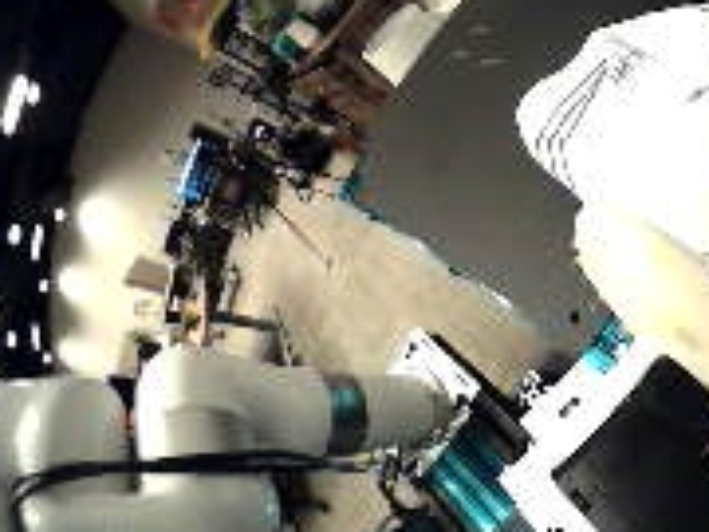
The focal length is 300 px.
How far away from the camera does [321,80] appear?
129.3cm

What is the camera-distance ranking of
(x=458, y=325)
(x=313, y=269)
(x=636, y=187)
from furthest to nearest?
1. (x=313, y=269)
2. (x=458, y=325)
3. (x=636, y=187)

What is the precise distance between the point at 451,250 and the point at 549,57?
11.58 inches

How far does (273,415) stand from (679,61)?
0.49 metres

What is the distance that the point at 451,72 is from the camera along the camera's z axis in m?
0.45

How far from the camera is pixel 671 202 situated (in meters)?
0.14

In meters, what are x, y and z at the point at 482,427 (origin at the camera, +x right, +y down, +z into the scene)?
(0.141, 0.191, 0.299)

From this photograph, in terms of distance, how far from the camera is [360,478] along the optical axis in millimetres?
1401

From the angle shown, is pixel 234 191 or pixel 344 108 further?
pixel 234 191

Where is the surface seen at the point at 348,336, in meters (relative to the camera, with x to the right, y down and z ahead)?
(-0.048, 0.431, 1.842)

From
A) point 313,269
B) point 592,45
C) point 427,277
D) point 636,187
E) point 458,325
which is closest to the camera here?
point 636,187

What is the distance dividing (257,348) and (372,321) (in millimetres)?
1878

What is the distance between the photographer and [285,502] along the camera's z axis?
1.86m

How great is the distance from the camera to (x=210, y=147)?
14.400 ft

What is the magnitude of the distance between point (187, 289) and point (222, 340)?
3.103ft

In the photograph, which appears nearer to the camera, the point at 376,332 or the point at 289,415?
the point at 289,415

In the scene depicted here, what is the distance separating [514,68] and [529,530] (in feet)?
1.92

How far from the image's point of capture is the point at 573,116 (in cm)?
21.9

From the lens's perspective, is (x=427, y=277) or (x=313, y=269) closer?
(x=427, y=277)

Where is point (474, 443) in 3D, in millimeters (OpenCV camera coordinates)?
(132, 213, 301)

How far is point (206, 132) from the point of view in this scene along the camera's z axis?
4.62m

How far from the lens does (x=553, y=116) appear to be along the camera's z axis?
232 mm

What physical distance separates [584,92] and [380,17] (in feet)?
4.08
